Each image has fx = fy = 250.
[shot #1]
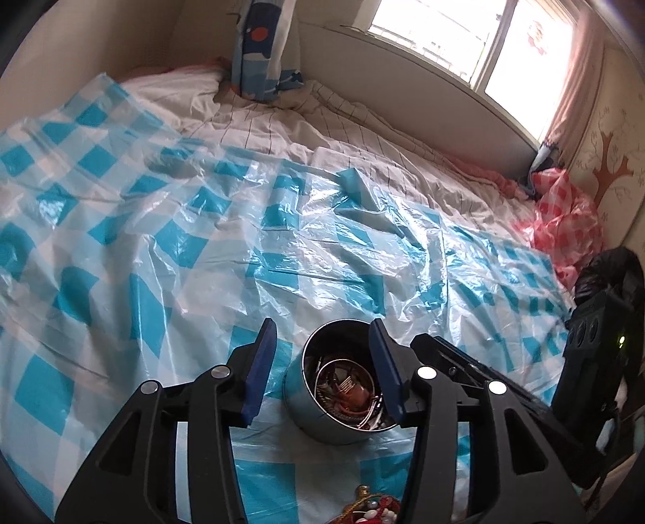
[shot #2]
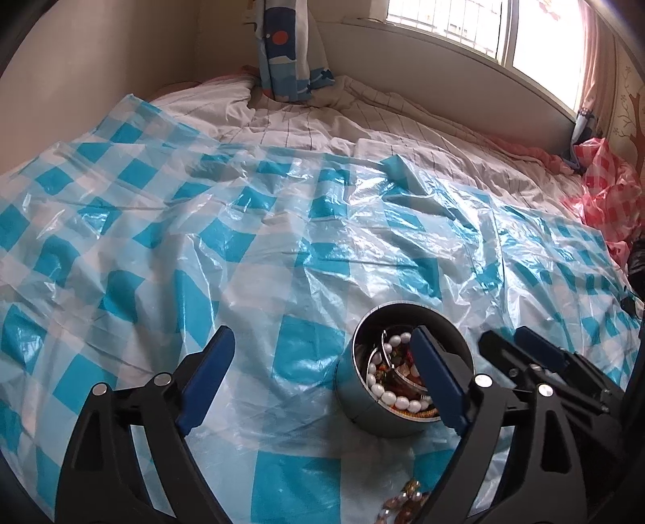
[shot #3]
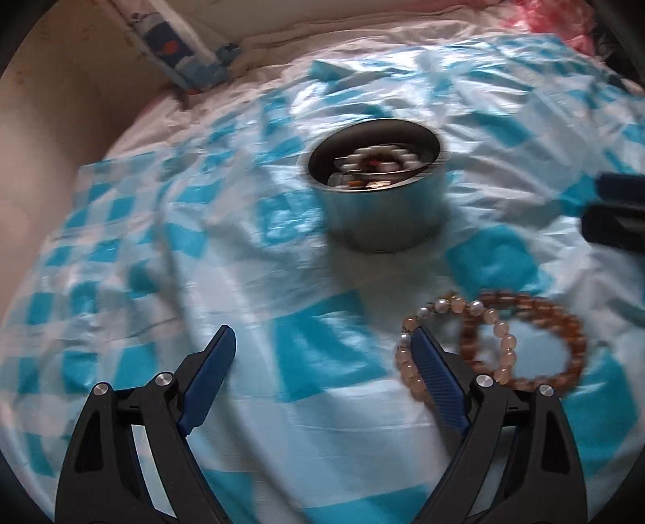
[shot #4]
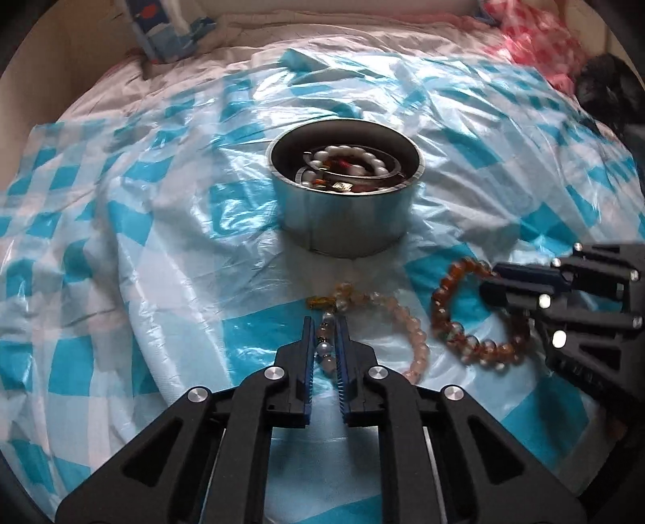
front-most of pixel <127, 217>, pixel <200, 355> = pixel <200, 355>
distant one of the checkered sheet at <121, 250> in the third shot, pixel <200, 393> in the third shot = the checkered sheet at <121, 250> in the third shot
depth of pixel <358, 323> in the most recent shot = 0.129 metres
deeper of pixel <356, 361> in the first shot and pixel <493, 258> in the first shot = pixel <493, 258> in the first shot
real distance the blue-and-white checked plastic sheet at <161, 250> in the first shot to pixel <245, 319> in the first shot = 0.113 metres
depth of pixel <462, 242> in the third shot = 0.136 metres
